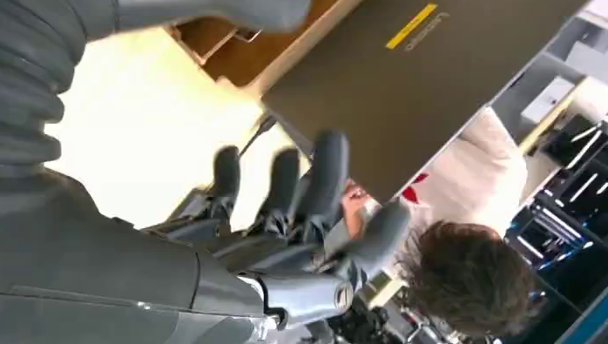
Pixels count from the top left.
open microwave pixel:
open microwave not visible
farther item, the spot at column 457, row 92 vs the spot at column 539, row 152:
the spot at column 539, row 152
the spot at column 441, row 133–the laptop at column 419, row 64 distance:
9.6 cm
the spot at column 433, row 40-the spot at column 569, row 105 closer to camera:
the spot at column 433, row 40
